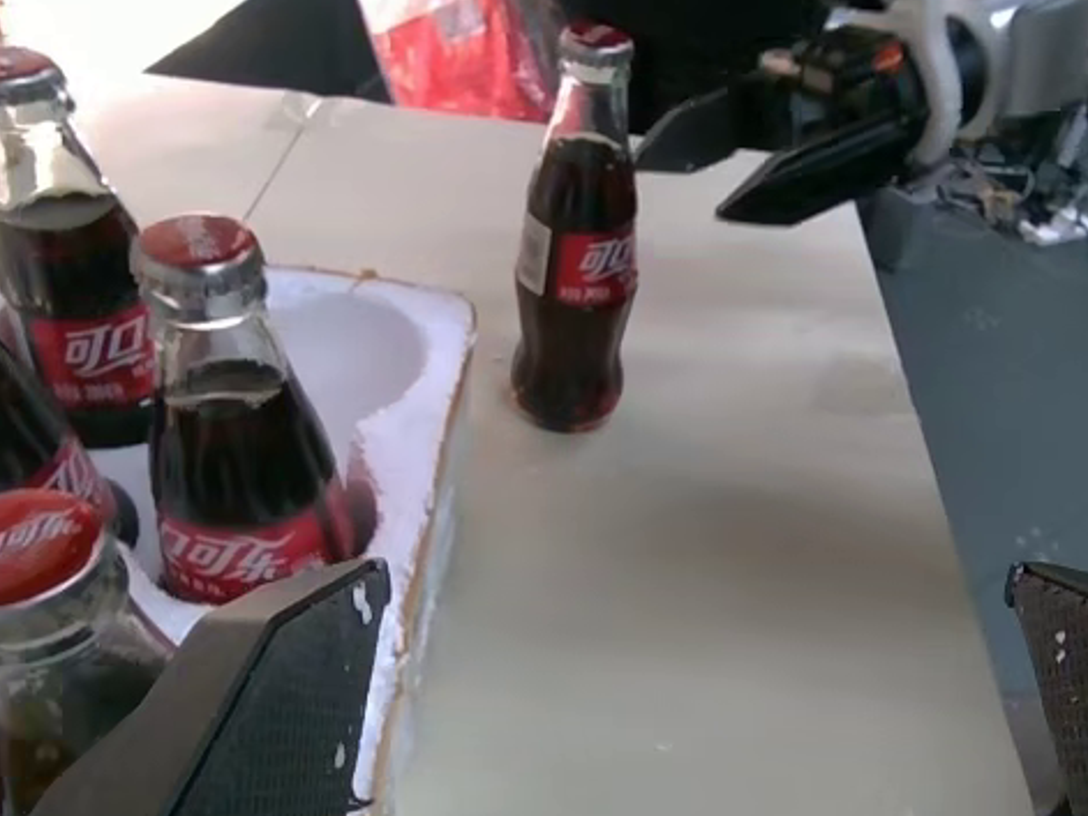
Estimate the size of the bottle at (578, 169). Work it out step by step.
True size: about 17.3 cm
Endpoints: (572, 431), (582, 27)
Size in pixels = sqrt((582 - 572)^2 + (431 - 27)^2) = 404 px
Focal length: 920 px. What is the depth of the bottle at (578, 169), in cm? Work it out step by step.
Distance from the camera = focal length * true size / size in pixels = 920 * 17.3 / 404 = 39.4 cm
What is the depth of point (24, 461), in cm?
23.8
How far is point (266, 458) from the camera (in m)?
0.233
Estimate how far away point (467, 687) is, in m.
0.338
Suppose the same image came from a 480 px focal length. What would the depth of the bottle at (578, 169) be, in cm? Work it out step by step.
Distance from the camera = focal length * true size / size in pixels = 480 * 17.3 / 404 = 20.6 cm
